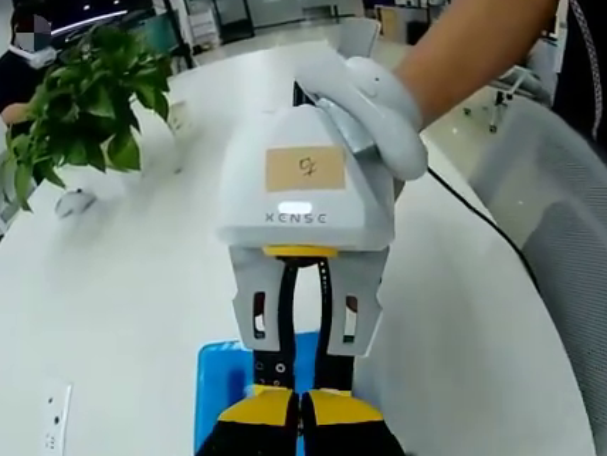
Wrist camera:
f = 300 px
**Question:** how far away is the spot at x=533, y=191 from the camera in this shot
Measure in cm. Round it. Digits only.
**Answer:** 32

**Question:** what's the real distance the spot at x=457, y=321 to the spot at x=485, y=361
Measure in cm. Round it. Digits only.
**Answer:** 5

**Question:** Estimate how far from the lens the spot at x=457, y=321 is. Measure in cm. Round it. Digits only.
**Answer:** 26

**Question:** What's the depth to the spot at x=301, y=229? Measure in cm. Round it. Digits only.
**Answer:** 9

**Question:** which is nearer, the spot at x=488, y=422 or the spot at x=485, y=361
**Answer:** spot at x=488, y=422

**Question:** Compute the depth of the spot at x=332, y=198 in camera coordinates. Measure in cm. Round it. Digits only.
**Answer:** 9

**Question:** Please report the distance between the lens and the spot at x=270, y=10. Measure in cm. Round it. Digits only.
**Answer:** 492

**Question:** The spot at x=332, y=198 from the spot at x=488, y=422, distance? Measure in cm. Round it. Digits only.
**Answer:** 25

